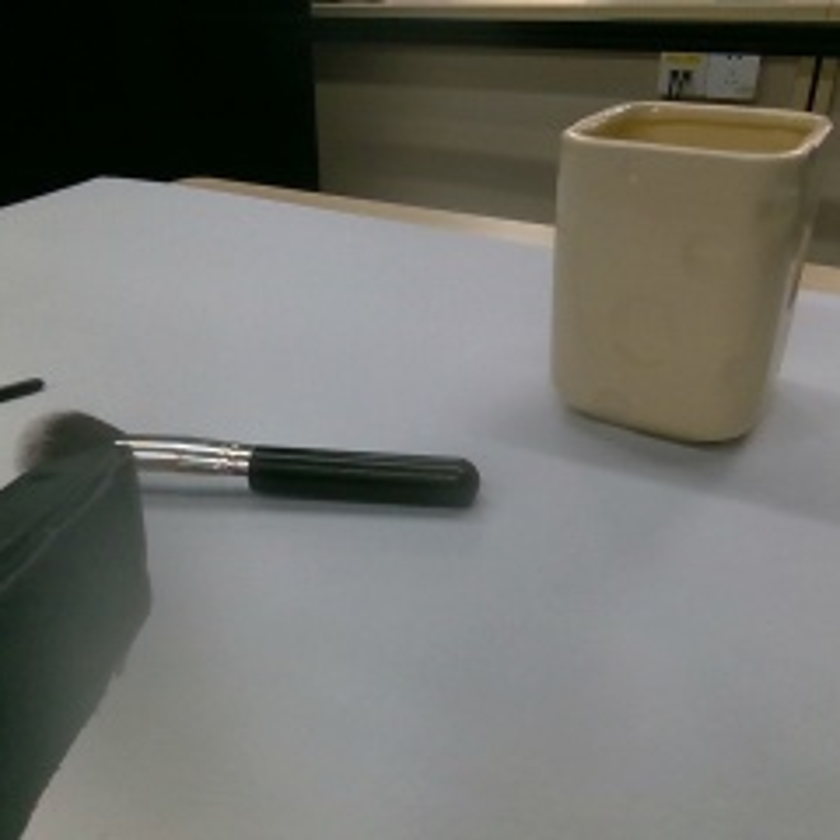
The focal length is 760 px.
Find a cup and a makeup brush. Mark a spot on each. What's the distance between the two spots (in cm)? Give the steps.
Cup: at (684, 176), depth ≈ 23.7 cm
Makeup brush: at (302, 474), depth ≈ 26.3 cm
Offset across the image ≈ 15.6 cm
Depth offset = 26.3 - 23.7 = 2.6 cm
Distance = sqrt(offset across the image^2 + depth offset^2) = sqrt(15.6^2 + 2.6^2) = 15.8 cm
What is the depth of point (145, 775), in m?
0.180
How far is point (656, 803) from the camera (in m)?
0.170
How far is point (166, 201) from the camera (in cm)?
60.7
